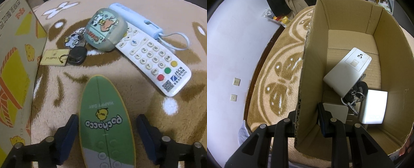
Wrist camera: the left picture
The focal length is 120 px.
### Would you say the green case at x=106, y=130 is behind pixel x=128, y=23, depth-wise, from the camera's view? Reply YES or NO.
NO

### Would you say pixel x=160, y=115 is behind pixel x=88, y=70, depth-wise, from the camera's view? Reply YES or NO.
NO

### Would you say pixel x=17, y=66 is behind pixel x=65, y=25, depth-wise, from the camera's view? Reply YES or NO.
NO

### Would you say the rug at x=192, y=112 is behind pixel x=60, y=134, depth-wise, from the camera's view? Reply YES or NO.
YES

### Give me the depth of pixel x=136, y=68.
~142 mm

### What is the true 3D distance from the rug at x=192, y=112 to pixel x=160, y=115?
~44 mm

